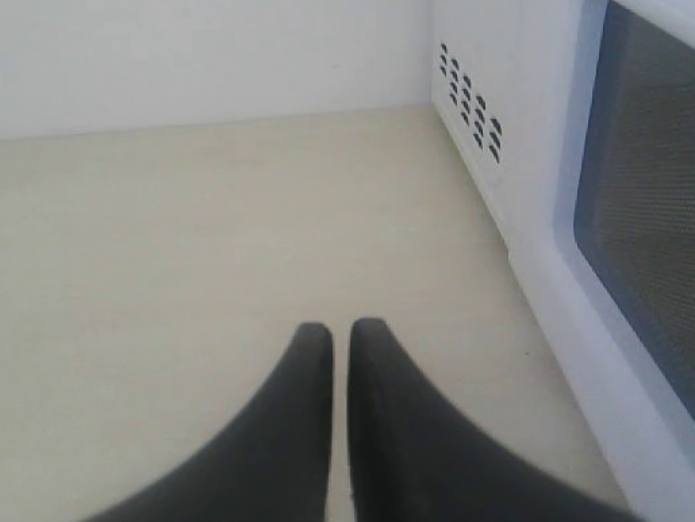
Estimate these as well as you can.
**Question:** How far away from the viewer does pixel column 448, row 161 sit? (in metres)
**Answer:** Roughly 0.586 m

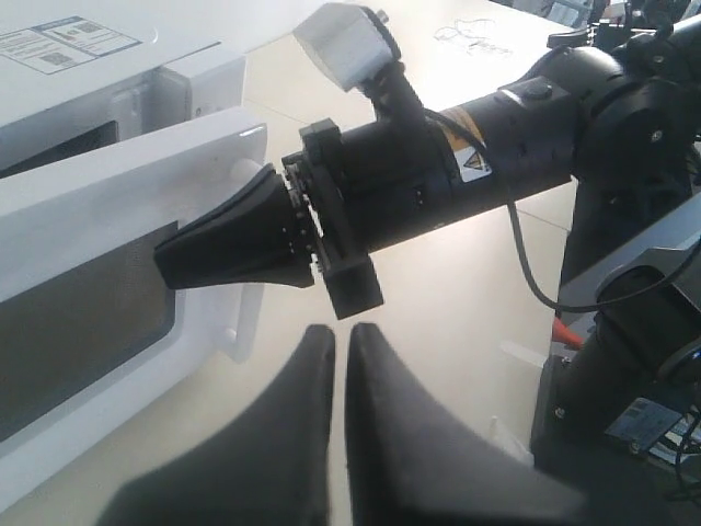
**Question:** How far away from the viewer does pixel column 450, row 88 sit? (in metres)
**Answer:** Roughly 1.194 m

